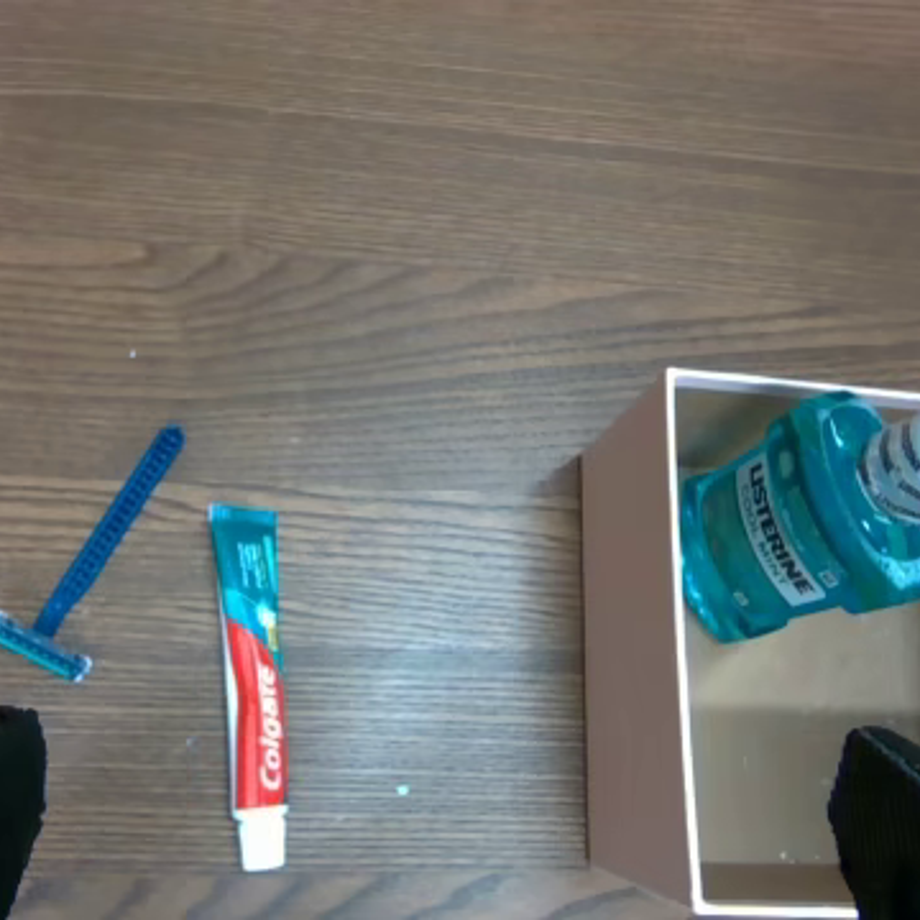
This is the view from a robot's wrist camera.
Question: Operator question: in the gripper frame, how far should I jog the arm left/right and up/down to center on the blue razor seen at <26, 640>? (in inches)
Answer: 6.5 left, 5.5 down

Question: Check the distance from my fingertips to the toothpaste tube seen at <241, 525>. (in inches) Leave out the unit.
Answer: 10.8

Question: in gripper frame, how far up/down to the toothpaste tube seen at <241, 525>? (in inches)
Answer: 4.3 down

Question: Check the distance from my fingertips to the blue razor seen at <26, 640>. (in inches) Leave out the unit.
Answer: 11.5

